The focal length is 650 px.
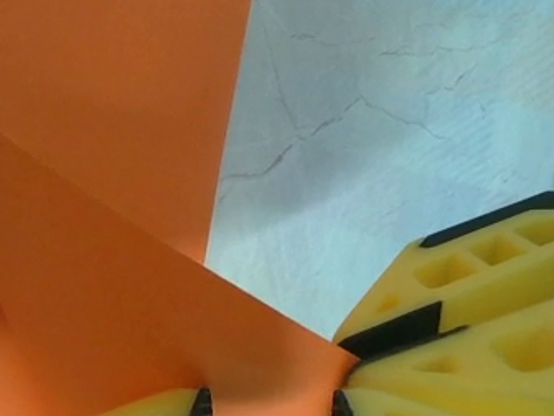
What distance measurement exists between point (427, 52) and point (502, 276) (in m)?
0.135

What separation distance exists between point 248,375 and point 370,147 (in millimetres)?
128

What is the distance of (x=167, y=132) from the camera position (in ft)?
0.419

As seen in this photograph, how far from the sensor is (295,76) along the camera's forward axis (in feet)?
0.535

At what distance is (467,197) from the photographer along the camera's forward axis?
336 mm

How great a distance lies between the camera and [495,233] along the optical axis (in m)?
0.136

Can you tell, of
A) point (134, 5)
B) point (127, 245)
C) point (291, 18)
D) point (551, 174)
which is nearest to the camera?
point (127, 245)

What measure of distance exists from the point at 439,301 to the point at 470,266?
0.56 inches

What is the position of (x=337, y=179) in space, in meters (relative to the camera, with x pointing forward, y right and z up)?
(0.198, 0.018, 0.009)

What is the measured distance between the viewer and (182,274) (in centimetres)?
8.8

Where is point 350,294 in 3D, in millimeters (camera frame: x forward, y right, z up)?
(231, 26, -30)

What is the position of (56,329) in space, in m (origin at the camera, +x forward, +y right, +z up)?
(0.090, -0.031, -0.017)

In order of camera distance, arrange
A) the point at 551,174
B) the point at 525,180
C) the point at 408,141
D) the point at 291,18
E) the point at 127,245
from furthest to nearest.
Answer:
the point at 551,174 → the point at 525,180 → the point at 408,141 → the point at 291,18 → the point at 127,245

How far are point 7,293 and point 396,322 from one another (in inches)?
2.57

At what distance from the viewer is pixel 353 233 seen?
221 millimetres

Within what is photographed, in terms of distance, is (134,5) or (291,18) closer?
(134,5)

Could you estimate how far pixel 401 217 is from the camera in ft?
0.839

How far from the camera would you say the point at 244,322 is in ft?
0.310

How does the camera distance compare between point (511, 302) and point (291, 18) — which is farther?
point (291, 18)

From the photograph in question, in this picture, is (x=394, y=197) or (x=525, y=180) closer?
(x=394, y=197)

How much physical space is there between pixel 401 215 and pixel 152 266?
0.593ft

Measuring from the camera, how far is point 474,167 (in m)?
0.331
